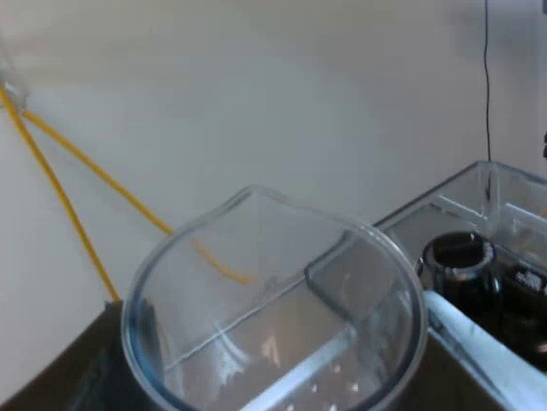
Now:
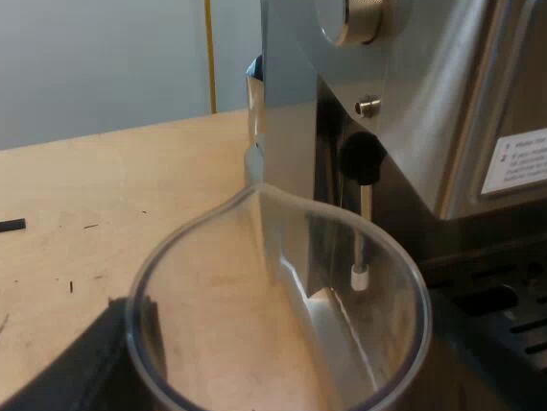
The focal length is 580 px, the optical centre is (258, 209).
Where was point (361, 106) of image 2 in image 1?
out of view
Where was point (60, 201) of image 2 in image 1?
out of view
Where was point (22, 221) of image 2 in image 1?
out of view
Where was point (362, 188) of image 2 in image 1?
out of view
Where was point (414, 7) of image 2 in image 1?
out of view
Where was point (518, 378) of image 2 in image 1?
on the gripper
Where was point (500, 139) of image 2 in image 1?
out of view
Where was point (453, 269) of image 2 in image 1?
out of view
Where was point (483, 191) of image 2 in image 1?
out of view
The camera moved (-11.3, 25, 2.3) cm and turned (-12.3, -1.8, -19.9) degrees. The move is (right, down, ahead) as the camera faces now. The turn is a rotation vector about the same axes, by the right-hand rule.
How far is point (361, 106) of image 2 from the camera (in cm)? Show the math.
In image 1: out of view, so can't triangulate
Estimated depth ≈ 24.8 cm
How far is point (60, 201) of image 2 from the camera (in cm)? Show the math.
In image 1: out of view, so can't triangulate
Estimated depth ≈ 55.7 cm
